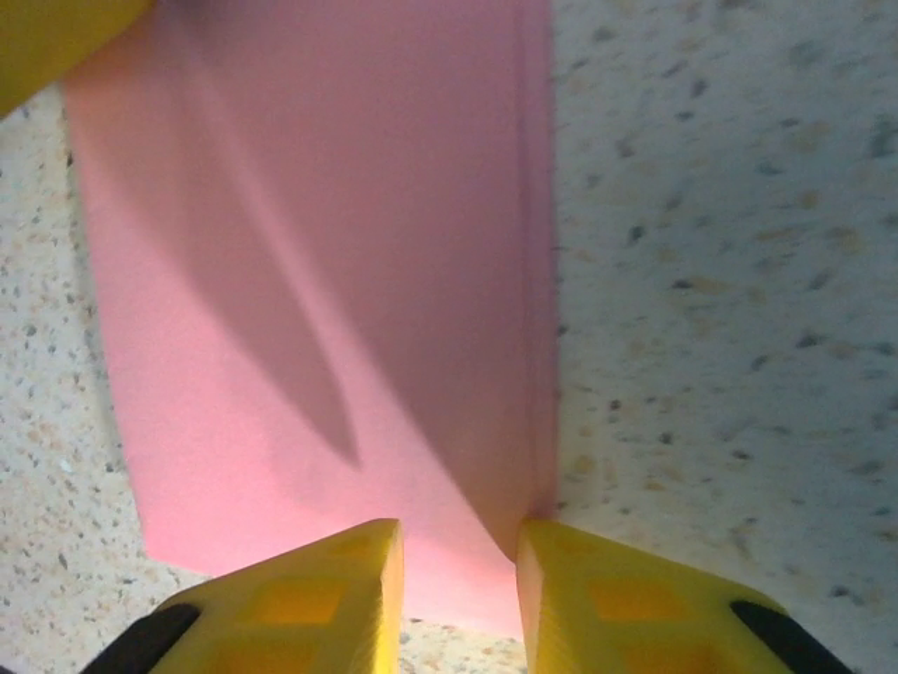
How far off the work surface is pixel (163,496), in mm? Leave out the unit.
0
